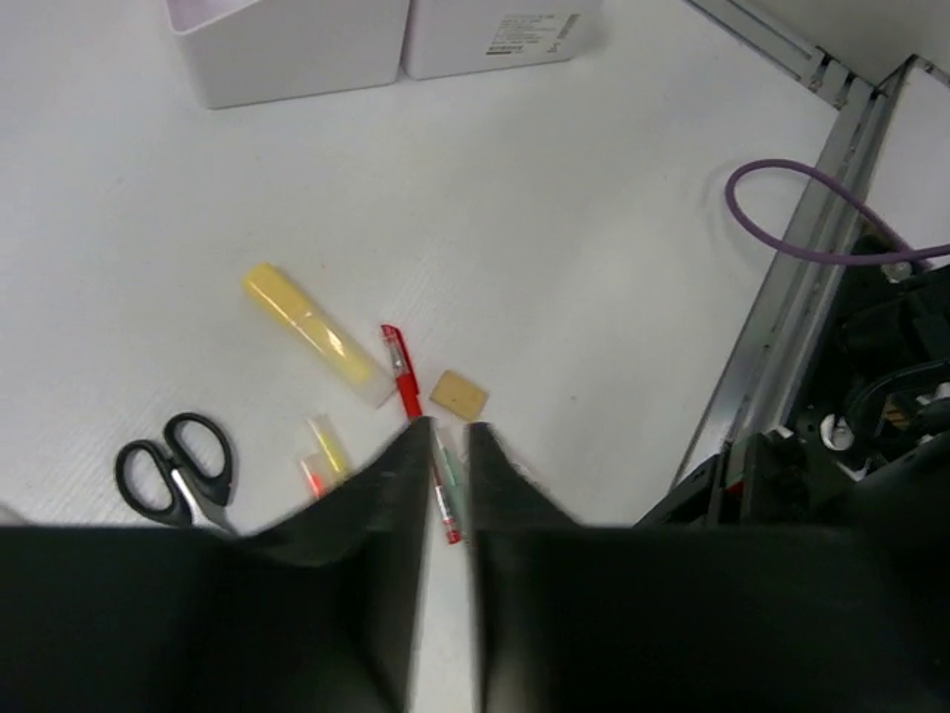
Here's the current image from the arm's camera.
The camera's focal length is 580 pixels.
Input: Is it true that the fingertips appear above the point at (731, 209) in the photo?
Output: No.
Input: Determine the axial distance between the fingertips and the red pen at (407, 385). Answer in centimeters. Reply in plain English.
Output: The red pen at (407, 385): 14.8 centimeters.
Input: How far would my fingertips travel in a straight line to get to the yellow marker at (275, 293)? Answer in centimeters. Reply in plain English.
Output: Approximately 25.2 centimeters.
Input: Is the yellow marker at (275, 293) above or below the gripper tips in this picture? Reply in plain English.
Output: The yellow marker at (275, 293) appears above the gripper tips in the picture.
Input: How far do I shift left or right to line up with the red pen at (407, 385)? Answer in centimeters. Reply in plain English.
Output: That's 3.5 centimeters left.
